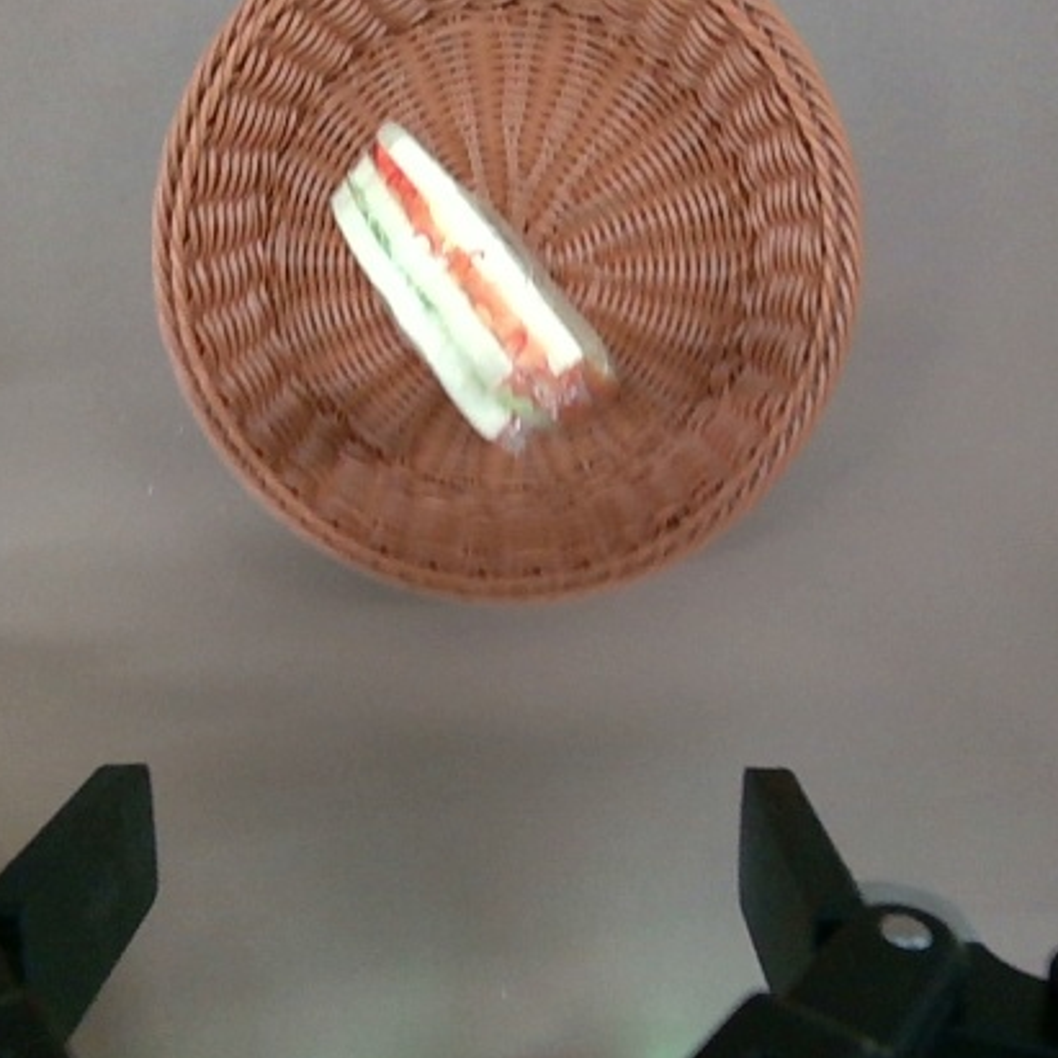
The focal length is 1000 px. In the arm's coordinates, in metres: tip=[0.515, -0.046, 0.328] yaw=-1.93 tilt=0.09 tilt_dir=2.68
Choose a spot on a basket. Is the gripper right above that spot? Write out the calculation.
Basket: pixel (583, 60)
Spot straight below the gripper: (506, 399)
Error right in the picture ≈ 0.036 m
Error up in the picture ≈ 0.150 m
Picture right, in the arm's axes = (cos(yaw), sin(yaw)) = (cos(-1.93), sin(-1.93)) = (-0.352, -0.936)
Picture up, in the arm's axes = (-sin(yaw), cos(yaw)) = (0.936, -0.352)
Move = error right × picture right + error up × picture up = 0.036 × (-0.352, -0.936) + 0.150 × (0.936, -0.352) = (0.128, -0.086) m
Target = tip + move = (0.515, -0.046) + (0.128, -0.086) = (0.643, -0.132) m
Length of the move = √(0.128² + (-0.086)²) = 0.154 m
Lined up (within 0.02 m)? 0.154 ≥ 0.02, so no
